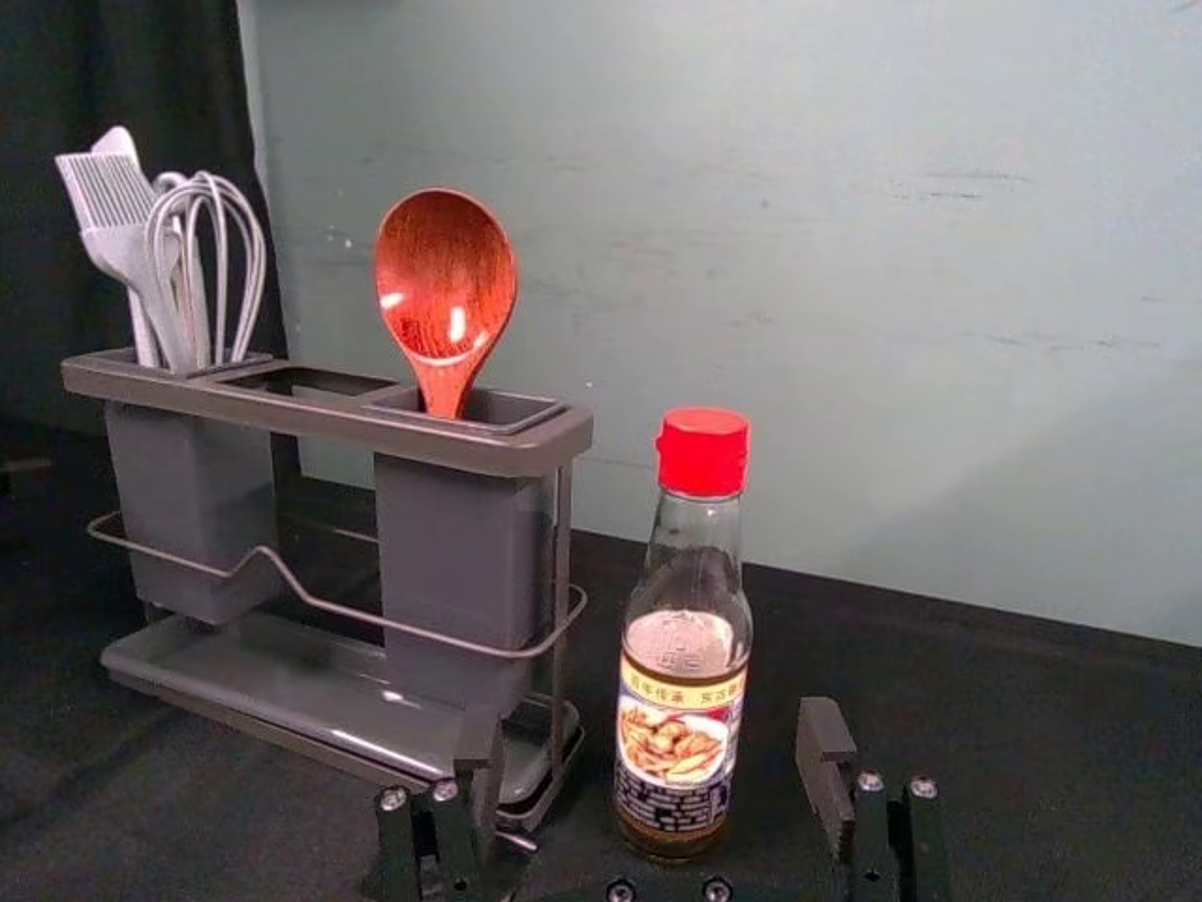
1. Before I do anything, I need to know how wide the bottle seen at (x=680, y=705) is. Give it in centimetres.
Best guess: 4.5cm.
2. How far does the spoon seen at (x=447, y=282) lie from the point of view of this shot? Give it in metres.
Estimated at 0.299m.
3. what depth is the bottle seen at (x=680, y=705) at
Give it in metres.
Somewhere near 0.250m.
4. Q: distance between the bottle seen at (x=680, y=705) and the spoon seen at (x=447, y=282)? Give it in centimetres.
The distance is about 18.5cm.
